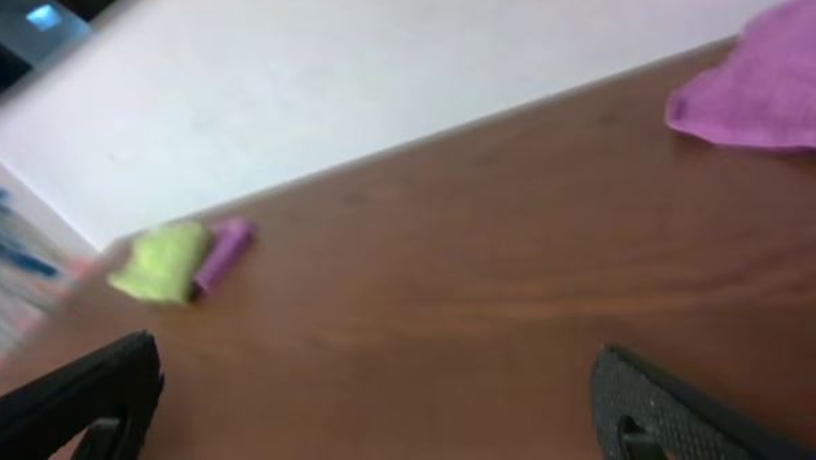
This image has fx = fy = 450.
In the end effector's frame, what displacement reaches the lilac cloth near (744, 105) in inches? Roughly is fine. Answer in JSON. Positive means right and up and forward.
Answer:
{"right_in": 12, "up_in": 0, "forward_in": 11}
